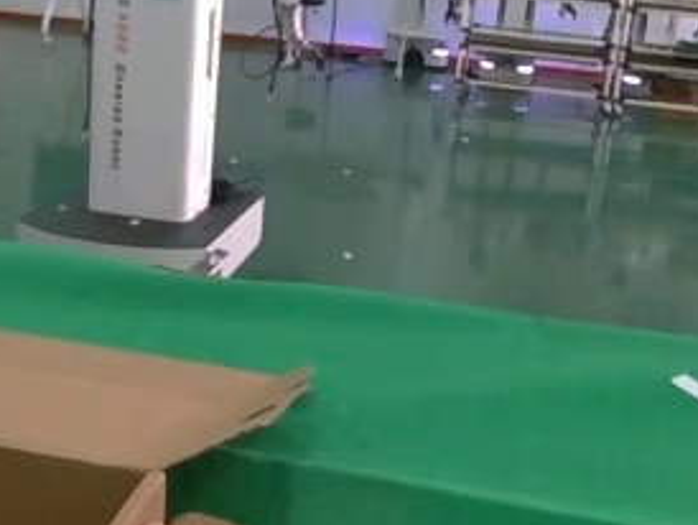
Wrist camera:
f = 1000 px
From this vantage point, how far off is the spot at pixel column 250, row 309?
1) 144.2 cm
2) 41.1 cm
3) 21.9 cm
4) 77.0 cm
4)

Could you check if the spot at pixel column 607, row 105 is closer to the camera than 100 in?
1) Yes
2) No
2)

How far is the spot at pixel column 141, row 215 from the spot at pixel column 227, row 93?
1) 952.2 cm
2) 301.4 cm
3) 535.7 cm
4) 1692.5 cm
2)

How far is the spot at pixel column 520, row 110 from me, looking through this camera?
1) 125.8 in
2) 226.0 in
2)

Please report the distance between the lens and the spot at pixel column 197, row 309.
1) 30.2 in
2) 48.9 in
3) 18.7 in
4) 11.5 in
1)

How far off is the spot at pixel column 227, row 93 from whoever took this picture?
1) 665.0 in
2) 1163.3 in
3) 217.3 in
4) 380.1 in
3)

